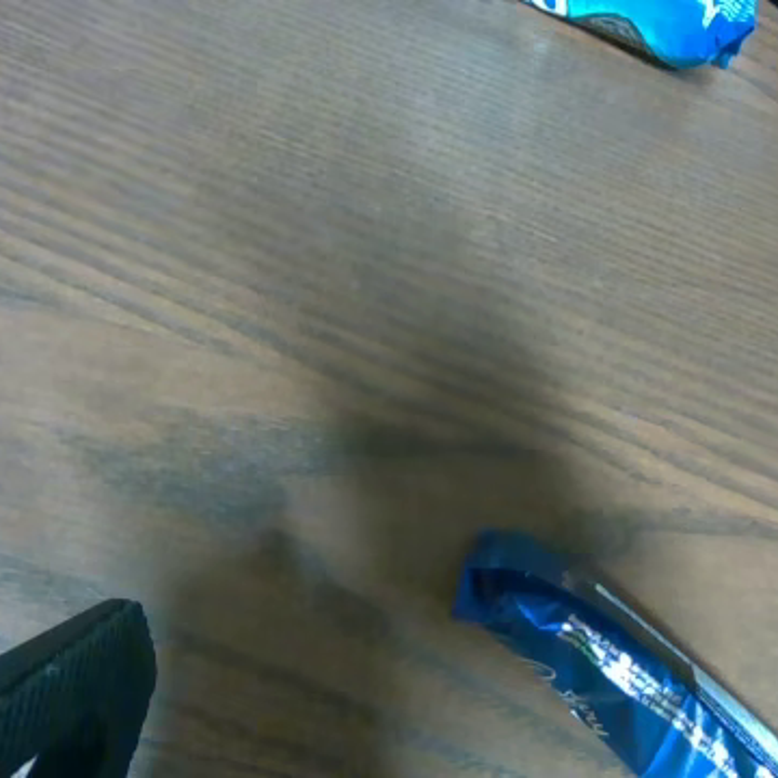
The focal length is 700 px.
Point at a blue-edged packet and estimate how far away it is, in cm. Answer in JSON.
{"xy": [645, 699], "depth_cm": 18.1}
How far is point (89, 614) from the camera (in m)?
0.086
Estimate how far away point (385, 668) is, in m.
0.184
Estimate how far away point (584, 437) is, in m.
0.222
